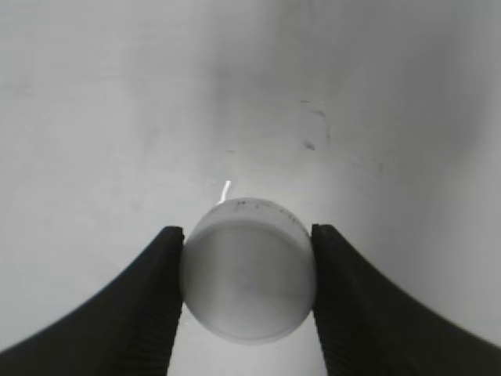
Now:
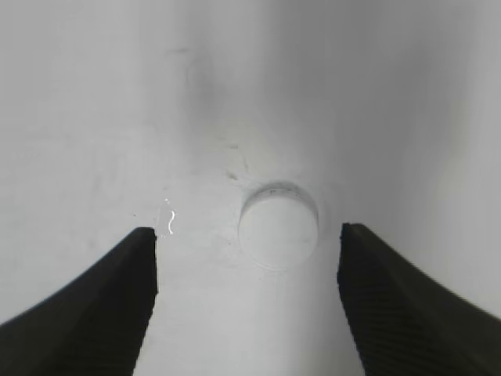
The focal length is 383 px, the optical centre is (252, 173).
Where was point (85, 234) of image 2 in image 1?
[135, 199]
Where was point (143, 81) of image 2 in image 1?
[229, 31]
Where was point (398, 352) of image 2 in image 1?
on the gripper
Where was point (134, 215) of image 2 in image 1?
[194, 184]
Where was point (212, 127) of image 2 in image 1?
[302, 95]
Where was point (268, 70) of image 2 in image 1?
[382, 35]
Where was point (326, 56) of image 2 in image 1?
[454, 27]
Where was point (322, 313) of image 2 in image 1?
hidden
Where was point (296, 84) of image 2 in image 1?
[411, 56]
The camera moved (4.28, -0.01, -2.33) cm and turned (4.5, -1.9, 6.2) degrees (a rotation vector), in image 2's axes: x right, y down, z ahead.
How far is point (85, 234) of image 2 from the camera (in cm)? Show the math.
In image 1: (135, 199)
Lens distortion: small
Without the rotation = (135, 199) rotated by (-4.5, 1.9, -6.2) degrees = (153, 241)
Shift in x = 153 - 85 = 68 px
Pixels from centre = 153 - 252 = -99 px
Depth = (focal length × move right - pixels from centre × move ahead) / shift = (383 × 4.28 - (-99) × (-2.33)) / 68 = (1639.24 - 230.67) / 68 = 1408.57 / 68 = 20.7 cm
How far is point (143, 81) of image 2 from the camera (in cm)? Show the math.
In image 1: (229, 31)
Lens distortion: small
Without the rotation = (229, 31) rotated by (-4.5, 1.9, -6.2) degrees = (229, 67)
Shift in x = 229 - 143 = 86 px
Pixels from centre = 229 - 252 = -23 px
Depth = (focal length × move right - pixels from centre × move ahead) / shift = (383 × 4.28 - (-23) × (-2.33)) / 86 = (1639.24 - 53.59) / 86 = 1585.65 / 86 = 18.4 cm
